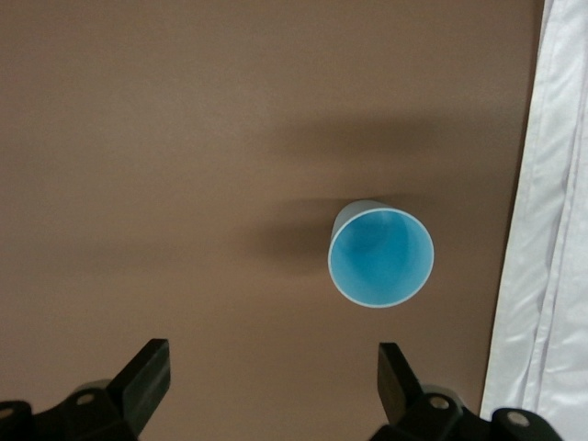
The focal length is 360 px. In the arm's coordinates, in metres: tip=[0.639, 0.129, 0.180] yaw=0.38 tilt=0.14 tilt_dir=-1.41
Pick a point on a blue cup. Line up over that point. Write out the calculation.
Blue cup: at (380, 250)
Where the gripper would land: (292, 245)
Error right in the picture ≈ 0.083 m
Error up in the picture ≈ -0.003 m
Picture right, in the arm's axes = (cos(yaw), sin(yaw)) = (cos(0.38), sin(0.38)) = (0.929, 0.371)
Picture up, in the arm's axes = (-sin(yaw), cos(yaw)) = (-0.371, 0.929)
Move = error right × picture right + error up × picture up = 0.083 × (0.929, 0.371) + (-0.003) × (-0.371, 0.929) = (0.078, 0.028) m
Goal = tip + move = (0.639, 0.129) + (0.078, 0.028) = (0.717, 0.157) m
Length of the move = √(0.078² + 0.028²) = 0.083 m
Lined up before moving (within 0.02 m)? 0.083 ≥ 0.02, so no
